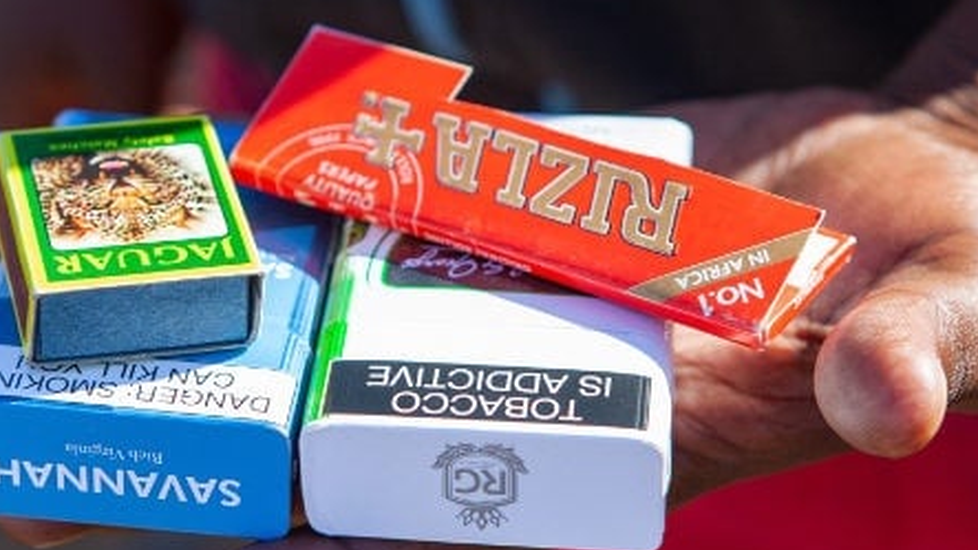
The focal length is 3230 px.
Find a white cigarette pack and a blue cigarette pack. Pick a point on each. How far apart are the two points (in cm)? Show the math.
White cigarette pack: at (486, 394), depth ≈ 45.4 cm
Blue cigarette pack: at (142, 409), depth ≈ 45.5 cm
Offset across the image ≈ 4.9 cm
Depth offset = 45.5 - 45.4 = 0.1 cm
Straight-line distance = sqrt(offset across the image^2 + depth offset^2) = sqrt(4.9^2 + 0.1^2) = 4.9 cm
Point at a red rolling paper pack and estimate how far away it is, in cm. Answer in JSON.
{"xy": [530, 191], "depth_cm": 48.8}
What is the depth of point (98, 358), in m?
0.464
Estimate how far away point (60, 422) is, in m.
0.456
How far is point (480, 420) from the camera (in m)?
0.450
